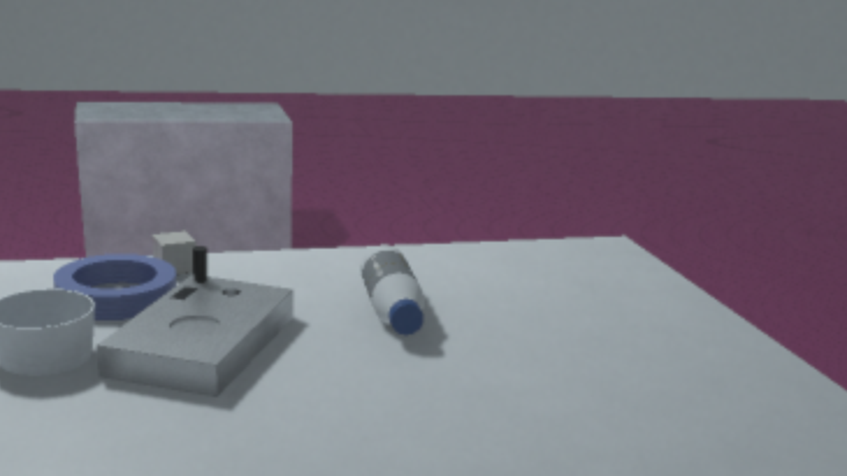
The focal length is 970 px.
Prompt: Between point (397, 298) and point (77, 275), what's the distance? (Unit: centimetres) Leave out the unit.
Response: 31

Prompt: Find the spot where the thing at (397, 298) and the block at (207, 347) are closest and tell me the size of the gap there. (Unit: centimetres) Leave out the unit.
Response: 7

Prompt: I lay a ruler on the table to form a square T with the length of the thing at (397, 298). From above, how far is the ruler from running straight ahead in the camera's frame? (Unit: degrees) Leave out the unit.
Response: 78

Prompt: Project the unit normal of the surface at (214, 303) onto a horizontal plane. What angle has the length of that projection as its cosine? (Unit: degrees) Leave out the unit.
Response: 89

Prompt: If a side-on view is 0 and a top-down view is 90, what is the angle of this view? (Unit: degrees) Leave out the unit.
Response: 19

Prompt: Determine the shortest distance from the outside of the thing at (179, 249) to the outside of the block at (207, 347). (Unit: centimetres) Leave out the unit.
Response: 7

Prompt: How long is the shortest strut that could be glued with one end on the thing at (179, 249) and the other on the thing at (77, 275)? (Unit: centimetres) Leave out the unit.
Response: 1

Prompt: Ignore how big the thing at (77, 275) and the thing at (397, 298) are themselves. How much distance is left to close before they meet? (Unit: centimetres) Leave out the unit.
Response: 18

